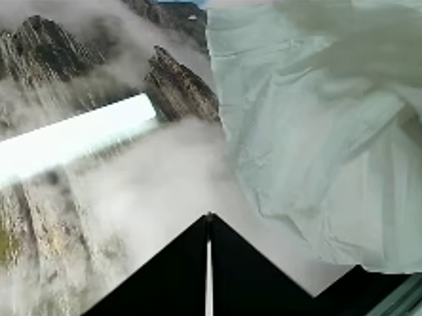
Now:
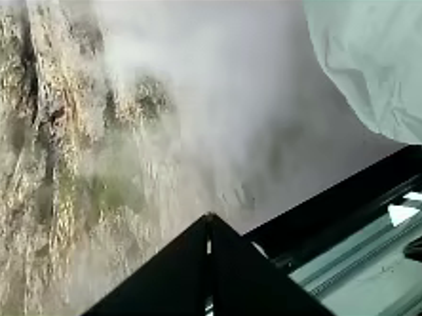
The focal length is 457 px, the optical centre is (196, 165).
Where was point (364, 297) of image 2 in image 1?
out of view
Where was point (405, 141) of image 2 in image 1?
[345, 263]
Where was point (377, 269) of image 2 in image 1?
out of view
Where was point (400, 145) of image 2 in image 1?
[342, 267]
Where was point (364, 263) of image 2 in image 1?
out of view
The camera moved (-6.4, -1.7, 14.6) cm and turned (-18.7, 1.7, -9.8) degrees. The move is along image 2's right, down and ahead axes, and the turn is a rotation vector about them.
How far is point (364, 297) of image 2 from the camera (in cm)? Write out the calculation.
Same point in image 1: out of view, so can't triangulate
Depth ≈ 54.9 cm
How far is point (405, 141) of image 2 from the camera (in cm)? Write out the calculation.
Same point in image 1: (345, 263)
Lens distortion: small
With the camera's turn undone = (345, 263) rotated by (18.7, -1.7, 9.8) degrees = (321, 135)
Shift in x = 321 - 405 = -84 px
Pixels from centre = 321 - 196 = 125 px
Depth = (focal length × move right - pixels from centre × move ahead) / shift = (457 × (-6.4) - 125 × 14.6) / (-84) = (-2924.8 - 1825) / (-84) = -4749.8 / (-84) = 56.5 cm
